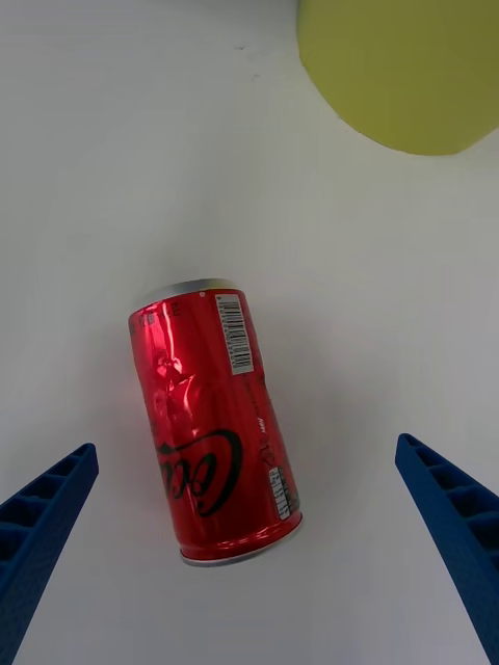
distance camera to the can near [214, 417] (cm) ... 14.8
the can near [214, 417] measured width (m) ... 0.048
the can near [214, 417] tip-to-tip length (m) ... 0.102
